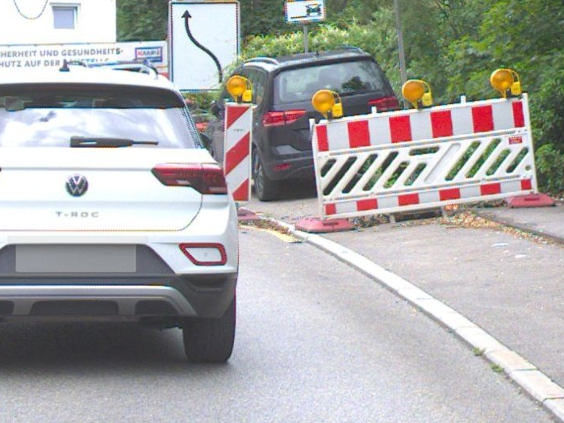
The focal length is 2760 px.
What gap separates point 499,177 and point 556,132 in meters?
3.08

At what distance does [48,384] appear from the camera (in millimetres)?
13773

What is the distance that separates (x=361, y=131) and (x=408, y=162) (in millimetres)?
5733

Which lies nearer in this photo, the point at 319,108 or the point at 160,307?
the point at 160,307

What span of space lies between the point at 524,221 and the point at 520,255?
314 cm

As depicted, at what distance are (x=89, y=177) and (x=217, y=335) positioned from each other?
3.49ft

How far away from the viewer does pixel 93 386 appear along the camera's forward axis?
13.8 meters

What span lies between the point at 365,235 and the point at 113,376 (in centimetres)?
1193

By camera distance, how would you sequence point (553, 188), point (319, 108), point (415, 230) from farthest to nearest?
point (319, 108)
point (553, 188)
point (415, 230)

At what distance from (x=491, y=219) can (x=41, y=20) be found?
27.0 m

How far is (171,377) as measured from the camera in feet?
47.0

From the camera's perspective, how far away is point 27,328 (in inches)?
530

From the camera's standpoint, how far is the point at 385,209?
86.8 feet

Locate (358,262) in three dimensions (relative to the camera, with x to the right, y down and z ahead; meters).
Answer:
(0.64, 0.42, 23.23)

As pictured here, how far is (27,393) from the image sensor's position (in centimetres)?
1341

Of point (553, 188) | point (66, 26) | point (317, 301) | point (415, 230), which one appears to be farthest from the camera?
point (66, 26)

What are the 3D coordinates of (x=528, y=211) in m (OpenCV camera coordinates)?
(2.33, 0.00, 26.13)

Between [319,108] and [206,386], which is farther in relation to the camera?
[319,108]

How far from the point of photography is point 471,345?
1599 cm

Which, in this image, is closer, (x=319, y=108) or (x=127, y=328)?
(x=127, y=328)

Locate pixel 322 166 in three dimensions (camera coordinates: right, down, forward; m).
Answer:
(0.46, -0.51, 31.71)

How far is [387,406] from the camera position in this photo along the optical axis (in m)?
13.2

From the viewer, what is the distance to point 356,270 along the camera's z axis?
2223 centimetres
